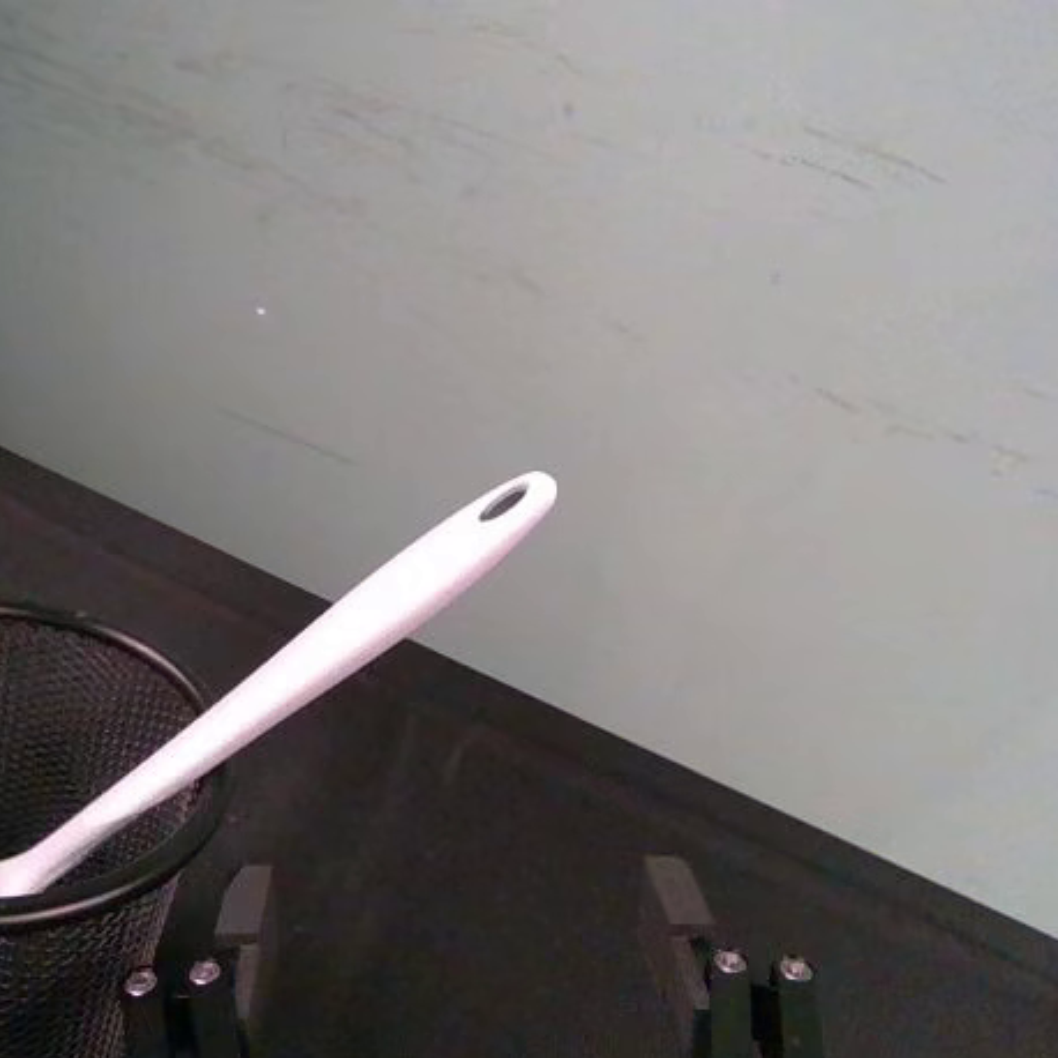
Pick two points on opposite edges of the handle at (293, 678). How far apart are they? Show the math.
Actual span ≈ 1.2 cm
Opposite edges: (275, 654), (310, 701)
Span in the image = sqrt((310 - 275)^2 + (701 - 654)^2) = 59 px
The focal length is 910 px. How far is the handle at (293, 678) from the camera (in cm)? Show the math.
Depth = focal length * actual span / span in the image = 910 * 1.2 / 59 = 18.5 cm
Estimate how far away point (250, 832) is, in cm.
31.5
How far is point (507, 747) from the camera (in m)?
0.392
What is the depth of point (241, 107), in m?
0.681
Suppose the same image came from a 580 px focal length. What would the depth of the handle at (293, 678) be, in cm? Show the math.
Depth = focal length * actual span / span in the image = 580 * 1.2 / 59 = 11.8 cm
